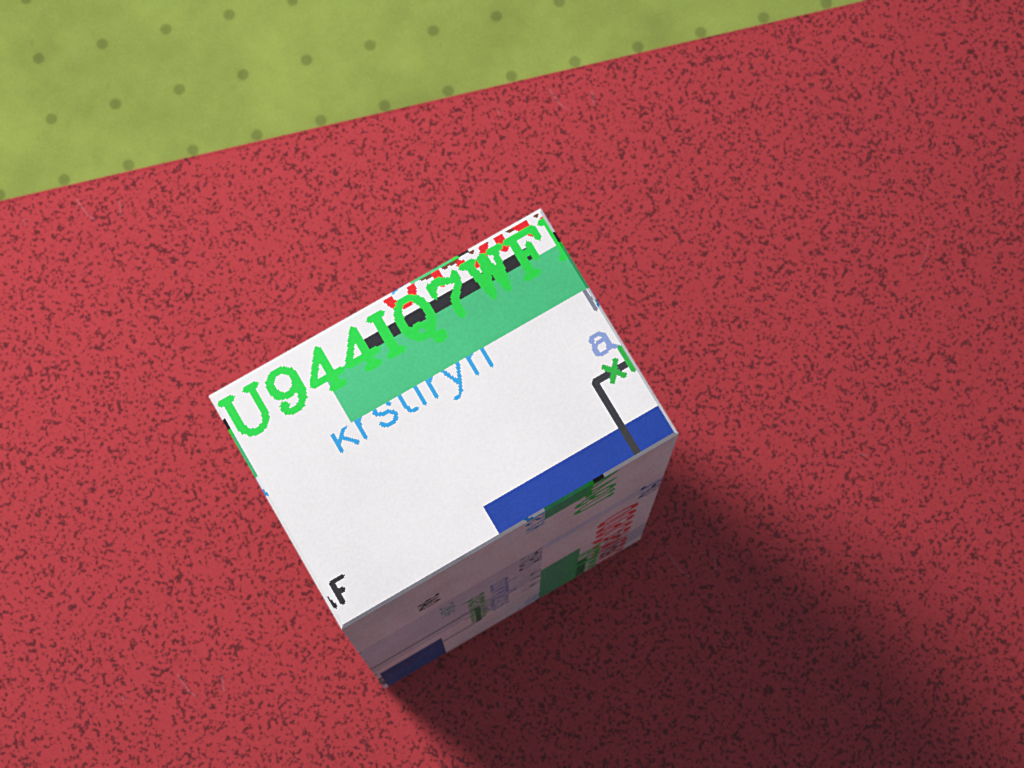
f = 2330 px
Would you say the surface at 297,370 sits under 0.7 meters away from the camera?
yep
Say the depth of the box at 455,447.
0.554 meters
I'd like the distance from the camera to the surface at 268,250.
0.751 meters
What's the distance to the surface at 515,561 from the camera position?
0.609 meters
How far do you reckon the surface at 297,370 is from the surface at 137,307?
0.202 meters
